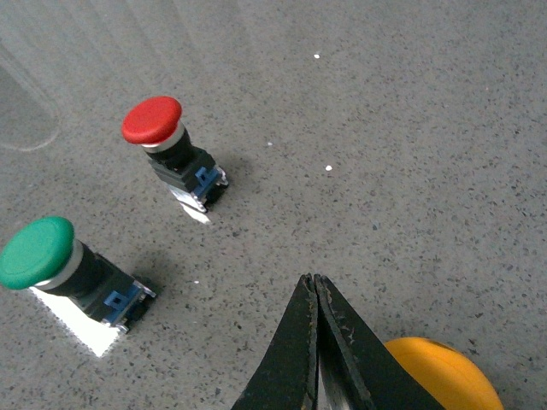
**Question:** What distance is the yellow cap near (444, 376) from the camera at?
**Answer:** about 90 millimeters

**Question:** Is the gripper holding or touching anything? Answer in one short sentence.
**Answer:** The gripper doesn't appear to be holding anything, and I can't tell if it's touching the yellow-orange object beside it.

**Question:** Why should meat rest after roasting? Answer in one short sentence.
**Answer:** Resting helps the meat keep its juices when it is cut.

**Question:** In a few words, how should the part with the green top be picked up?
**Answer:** Gently, by its dark body

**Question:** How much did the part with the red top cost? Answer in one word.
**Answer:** Unknown

